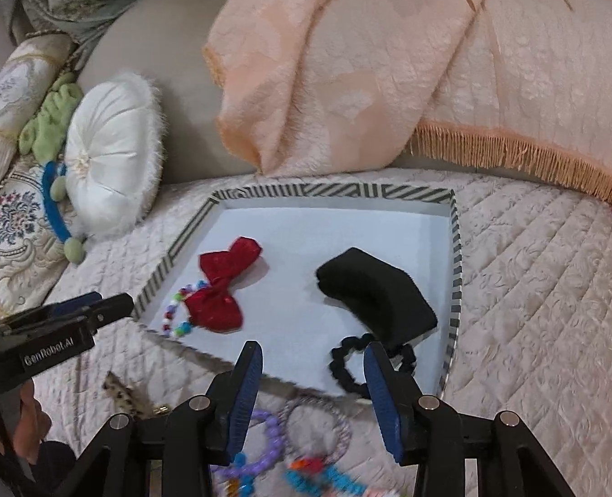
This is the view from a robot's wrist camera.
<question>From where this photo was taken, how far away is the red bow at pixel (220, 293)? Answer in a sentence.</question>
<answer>In this image, the depth of the red bow at pixel (220, 293) is roughly 11.0 inches.</answer>
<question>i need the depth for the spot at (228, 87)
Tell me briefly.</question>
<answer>The depth at the spot at (228, 87) is 14.6 inches.</answer>
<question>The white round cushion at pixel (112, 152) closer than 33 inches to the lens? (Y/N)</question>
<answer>Y</answer>
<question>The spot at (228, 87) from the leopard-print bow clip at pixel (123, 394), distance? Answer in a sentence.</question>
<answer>Measured in 3D, the distance from the spot at (228, 87) to the leopard-print bow clip at pixel (123, 394) is 16.9 inches.</answer>
